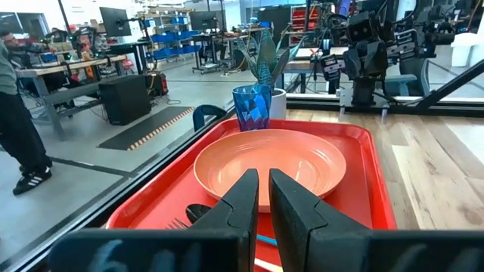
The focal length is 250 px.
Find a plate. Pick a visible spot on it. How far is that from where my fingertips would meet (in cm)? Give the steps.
Where the fingertips would meet: pixel (266, 181), depth: about 11.0 cm
Plate: pixel (290, 150), depth: about 48.7 cm
Ahead = object depth - fingertip depth = 48.7 - 11.0 = 37.7 cm
Right of the fingertips: about 8.2 cm
Down from the fingertips: about 0.6 cm
Straight-line distance = sqrt(ahead^2 + right^2 + down^2) = sqrt(37.7^2 + 8.2^2 + 0.6^2) = 38.6 cm
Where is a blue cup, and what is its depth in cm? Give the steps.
Location: (252, 95)
Opposite edges: (235, 109), (270, 105)
Size in pixels = sqrt((270 - 235)^2 + (109 - 105)^2) = 35 px
Real size: about 7.7 cm
Depth = focal length * real size / size in pixels = 250 * 7.7 / 35 = 55.0 cm
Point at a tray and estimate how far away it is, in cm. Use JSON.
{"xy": [156, 205], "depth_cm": 37.6}
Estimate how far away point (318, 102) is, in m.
0.759
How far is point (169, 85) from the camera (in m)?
5.212
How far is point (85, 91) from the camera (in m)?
3.442
